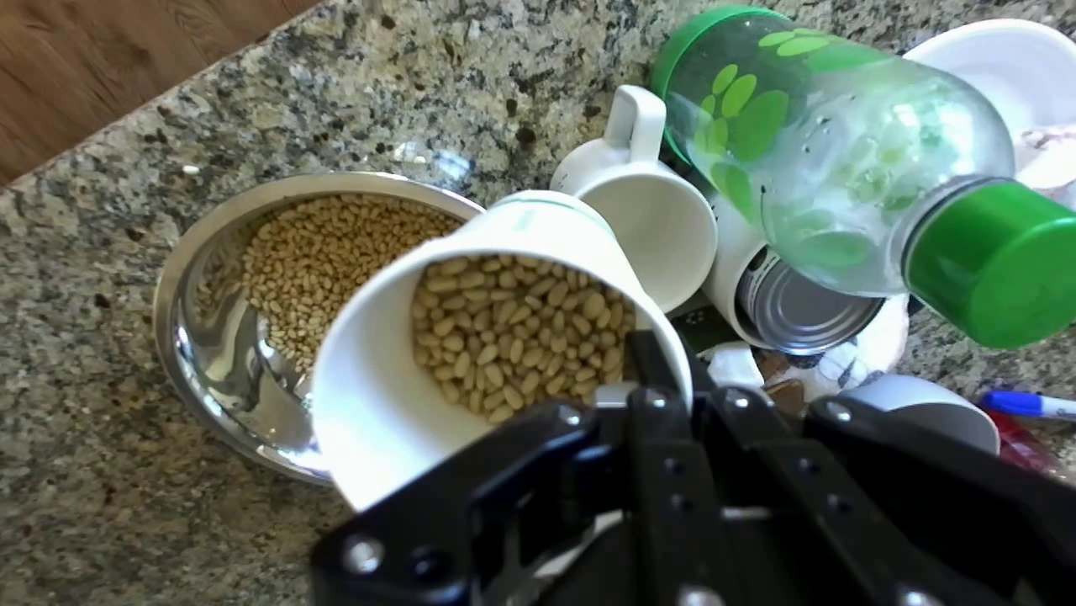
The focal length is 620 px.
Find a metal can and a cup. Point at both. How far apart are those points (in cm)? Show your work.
Metal can: at (804, 316), depth ≈ 34.2 cm
Cup: at (610, 173), depth ≈ 31.6 cm
Difference in the image plane ≈ 13.3 cm
Depth difference = 34.2 - 31.6 = 2.6 cm
Distance = sqrt(difference in the image plane^2 + depth difference^2) = sqrt(13.3^2 + 2.6^2) = 13.6 cm
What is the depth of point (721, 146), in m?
0.27
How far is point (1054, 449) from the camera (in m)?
0.60
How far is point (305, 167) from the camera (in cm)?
38.8
